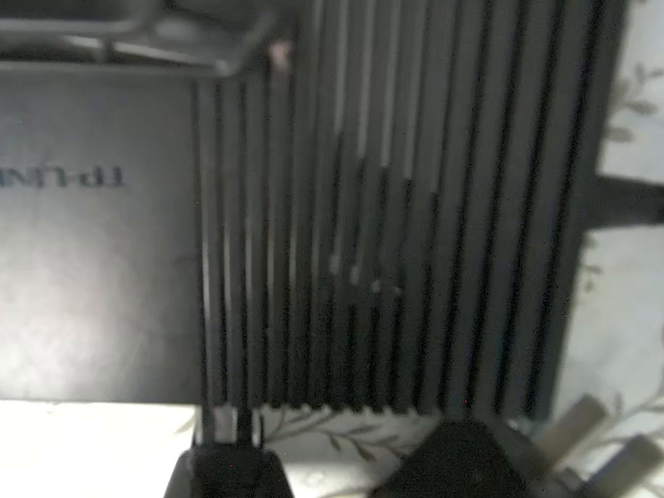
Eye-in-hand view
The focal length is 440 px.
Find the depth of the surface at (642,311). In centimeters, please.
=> Estimated at 10.4 centimeters.
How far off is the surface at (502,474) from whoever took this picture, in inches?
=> It's about 3.4 inches away.
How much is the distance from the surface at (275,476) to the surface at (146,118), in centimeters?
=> Looks like 6.5 centimeters.
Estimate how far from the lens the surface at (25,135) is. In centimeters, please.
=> Estimated at 5.5 centimeters.
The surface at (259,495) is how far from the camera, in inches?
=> Its depth is about 3.2 inches.
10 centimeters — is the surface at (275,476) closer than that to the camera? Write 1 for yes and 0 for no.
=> 1
